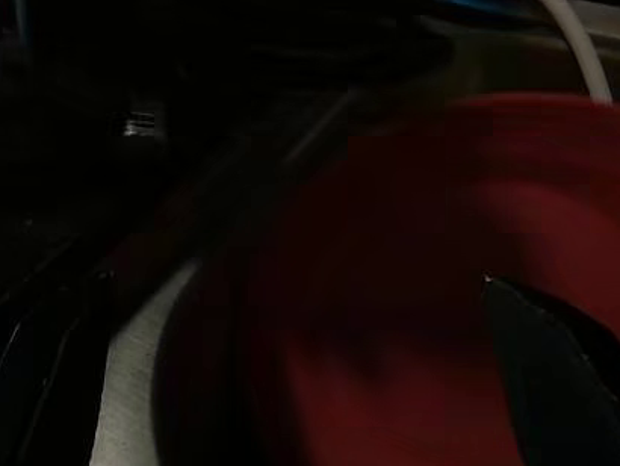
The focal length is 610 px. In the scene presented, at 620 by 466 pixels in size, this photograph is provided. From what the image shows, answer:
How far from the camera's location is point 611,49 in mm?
364

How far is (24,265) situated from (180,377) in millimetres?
66

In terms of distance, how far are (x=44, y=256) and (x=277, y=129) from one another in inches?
5.06

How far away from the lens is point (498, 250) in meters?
0.24

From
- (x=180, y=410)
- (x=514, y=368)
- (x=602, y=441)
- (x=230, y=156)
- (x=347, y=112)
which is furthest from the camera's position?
(x=347, y=112)

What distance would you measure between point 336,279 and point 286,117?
0.09m

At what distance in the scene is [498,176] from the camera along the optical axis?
0.23 meters

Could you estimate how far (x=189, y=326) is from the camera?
0.721 feet

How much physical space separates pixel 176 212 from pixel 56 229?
0.151 ft

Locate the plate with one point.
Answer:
(480,345)

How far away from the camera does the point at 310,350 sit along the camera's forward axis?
21.8 centimetres

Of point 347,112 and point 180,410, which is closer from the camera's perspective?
point 180,410

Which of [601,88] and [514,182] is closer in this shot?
[514,182]

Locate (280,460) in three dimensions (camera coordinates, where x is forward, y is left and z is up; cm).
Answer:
(20.3, 1.0, -7.4)

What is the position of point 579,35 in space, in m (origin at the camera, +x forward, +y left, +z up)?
(0.350, -0.150, 0.110)

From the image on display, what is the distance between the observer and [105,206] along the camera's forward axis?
199 millimetres

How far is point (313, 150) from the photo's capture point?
0.986ft

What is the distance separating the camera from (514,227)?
0.774ft
